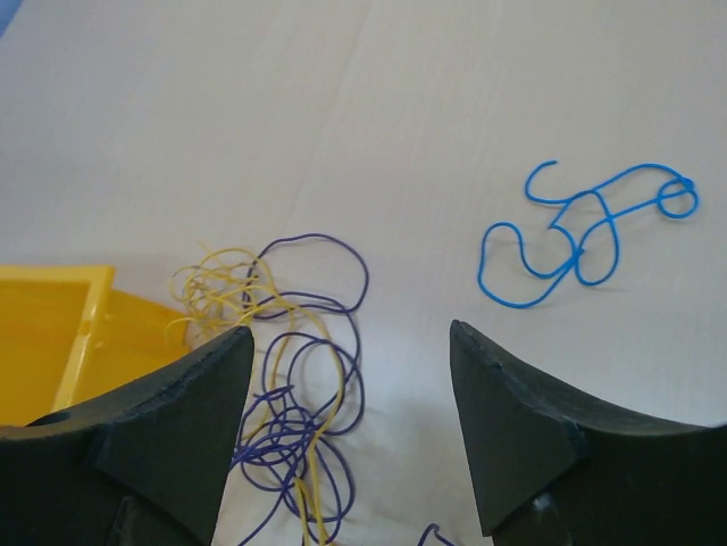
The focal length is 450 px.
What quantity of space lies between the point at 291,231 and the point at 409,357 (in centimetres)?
11.8

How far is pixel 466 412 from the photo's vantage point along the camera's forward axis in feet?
0.418

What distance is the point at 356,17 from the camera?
0.348 m

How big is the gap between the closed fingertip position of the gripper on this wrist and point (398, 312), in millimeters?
110

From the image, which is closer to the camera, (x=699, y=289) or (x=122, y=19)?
(x=699, y=289)

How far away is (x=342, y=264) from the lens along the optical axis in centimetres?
27.9

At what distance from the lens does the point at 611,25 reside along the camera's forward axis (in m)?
0.271

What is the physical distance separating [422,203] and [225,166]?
0.527 ft

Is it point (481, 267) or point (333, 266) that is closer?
point (481, 267)

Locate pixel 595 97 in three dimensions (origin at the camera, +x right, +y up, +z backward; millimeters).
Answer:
(134, 104, -259)

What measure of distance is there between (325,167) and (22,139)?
1.171 feet

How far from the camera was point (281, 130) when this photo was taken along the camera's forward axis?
33.4 centimetres

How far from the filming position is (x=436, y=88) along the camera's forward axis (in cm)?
30.0

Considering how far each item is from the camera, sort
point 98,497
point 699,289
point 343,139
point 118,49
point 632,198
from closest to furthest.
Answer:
point 98,497 < point 699,289 < point 632,198 < point 343,139 < point 118,49

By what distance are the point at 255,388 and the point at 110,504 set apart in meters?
0.208

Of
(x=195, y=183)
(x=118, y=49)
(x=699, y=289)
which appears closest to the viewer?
(x=699, y=289)

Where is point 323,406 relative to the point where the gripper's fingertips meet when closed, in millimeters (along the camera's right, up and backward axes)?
(-19, -54, -104)

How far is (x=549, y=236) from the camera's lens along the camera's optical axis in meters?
0.242

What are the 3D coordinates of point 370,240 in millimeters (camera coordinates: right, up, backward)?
(3, 22, -278)

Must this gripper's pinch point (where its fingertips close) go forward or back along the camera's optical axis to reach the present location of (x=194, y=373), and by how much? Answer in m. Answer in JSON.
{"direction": "back", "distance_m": 0.048}

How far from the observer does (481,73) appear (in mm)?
292

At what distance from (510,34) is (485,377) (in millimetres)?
272

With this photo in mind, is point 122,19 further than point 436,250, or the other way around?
point 122,19

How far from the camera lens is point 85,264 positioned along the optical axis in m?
0.357

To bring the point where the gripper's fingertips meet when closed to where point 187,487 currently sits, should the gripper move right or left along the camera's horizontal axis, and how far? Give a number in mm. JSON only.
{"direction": "left", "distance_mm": 33}

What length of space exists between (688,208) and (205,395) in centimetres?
24.1

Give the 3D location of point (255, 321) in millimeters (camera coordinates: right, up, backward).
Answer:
(-71, -29, -286)
